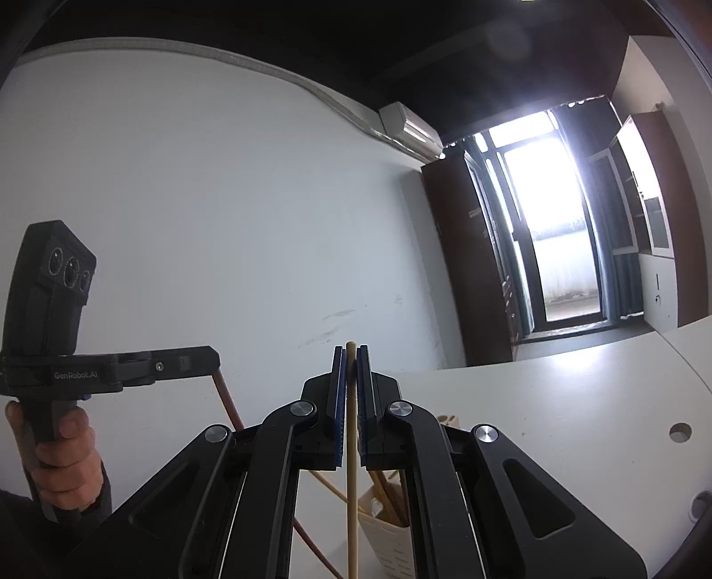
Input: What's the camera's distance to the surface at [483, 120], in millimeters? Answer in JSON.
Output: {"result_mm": 2232}
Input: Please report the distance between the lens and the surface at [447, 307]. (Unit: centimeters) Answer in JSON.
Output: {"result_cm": 201.6}
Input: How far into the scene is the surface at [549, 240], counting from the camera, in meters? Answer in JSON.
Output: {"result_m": 2.449}
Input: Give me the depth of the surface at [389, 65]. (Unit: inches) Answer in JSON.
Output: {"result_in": 67.4}
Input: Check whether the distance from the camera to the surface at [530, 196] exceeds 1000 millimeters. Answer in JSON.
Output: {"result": true}
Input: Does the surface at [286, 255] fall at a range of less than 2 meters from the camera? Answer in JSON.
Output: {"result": true}
